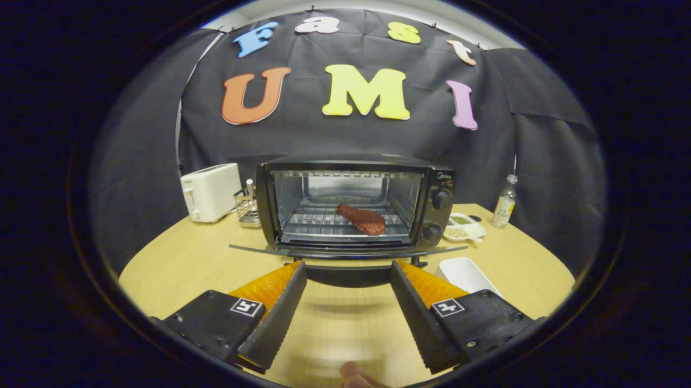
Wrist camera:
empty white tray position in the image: [467, 275]
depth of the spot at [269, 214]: 268 mm.
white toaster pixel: [210, 192]
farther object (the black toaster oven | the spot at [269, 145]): The spot at [269, 145].
